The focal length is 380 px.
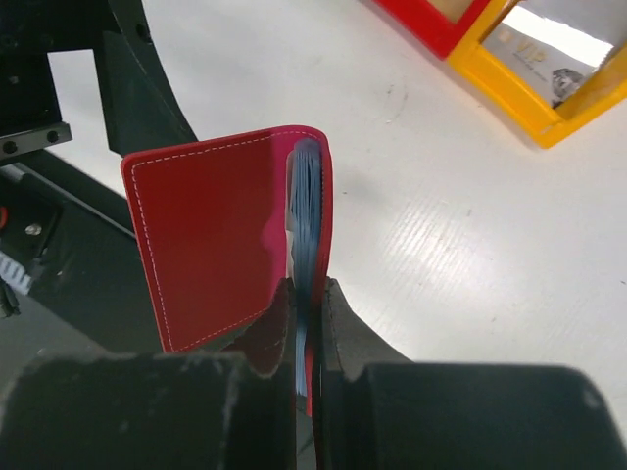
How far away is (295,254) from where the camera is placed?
124 millimetres

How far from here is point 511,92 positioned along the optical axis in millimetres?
321

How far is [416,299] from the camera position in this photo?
386 mm

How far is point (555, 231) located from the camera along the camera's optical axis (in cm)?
36.2

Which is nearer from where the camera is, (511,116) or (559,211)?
(511,116)

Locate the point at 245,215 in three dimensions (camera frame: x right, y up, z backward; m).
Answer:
(-0.029, 0.010, -0.163)

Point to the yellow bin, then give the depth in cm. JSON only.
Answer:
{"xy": [518, 79], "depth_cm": 31.4}

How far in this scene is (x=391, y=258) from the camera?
38.7cm

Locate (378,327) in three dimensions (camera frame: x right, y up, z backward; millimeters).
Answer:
(66, -90, -395)

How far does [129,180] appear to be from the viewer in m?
0.128

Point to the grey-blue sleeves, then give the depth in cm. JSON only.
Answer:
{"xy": [307, 196], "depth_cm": 12.4}

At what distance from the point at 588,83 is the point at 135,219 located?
15.09 inches

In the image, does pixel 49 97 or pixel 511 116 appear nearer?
pixel 49 97

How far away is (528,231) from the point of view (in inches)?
14.39

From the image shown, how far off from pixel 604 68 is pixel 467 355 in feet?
0.943

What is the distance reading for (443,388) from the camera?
3.2 cm

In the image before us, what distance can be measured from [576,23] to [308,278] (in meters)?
0.370

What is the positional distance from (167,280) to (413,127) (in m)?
0.296

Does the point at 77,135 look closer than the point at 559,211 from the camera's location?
No
